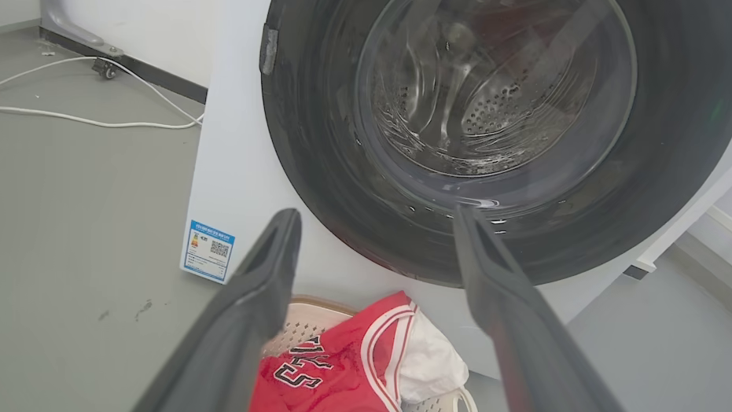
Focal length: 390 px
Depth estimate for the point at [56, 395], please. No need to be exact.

~50 cm

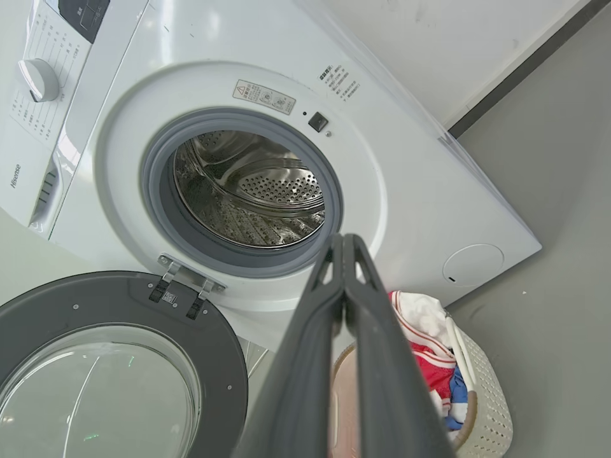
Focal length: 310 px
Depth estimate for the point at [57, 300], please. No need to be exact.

~54 cm

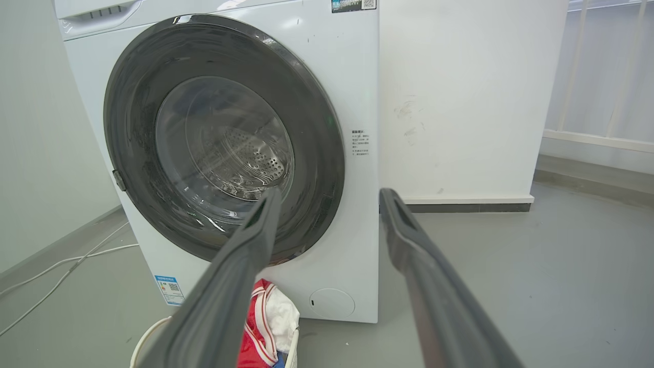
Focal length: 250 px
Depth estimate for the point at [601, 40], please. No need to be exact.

~102 cm

